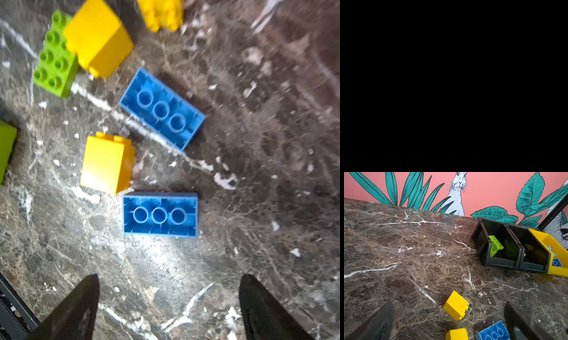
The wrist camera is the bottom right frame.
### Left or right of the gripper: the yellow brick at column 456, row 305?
Right

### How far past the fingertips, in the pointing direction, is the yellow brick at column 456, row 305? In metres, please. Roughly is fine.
0.09m

